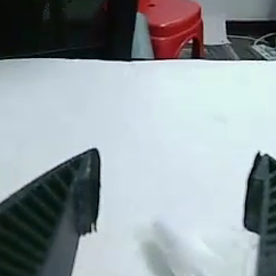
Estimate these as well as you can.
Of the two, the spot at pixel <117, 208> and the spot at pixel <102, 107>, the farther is the spot at pixel <102, 107>.
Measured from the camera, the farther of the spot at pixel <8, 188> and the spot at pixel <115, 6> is the spot at pixel <115, 6>.
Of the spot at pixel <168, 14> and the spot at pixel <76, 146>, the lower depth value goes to the spot at pixel <76, 146>.
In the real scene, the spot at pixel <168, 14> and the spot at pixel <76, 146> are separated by 113 centimetres, point to point.
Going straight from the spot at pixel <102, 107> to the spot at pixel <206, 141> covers 9 centimetres.
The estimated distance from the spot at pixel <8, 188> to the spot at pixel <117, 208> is 7 centimetres.
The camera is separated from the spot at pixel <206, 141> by 40 centimetres.
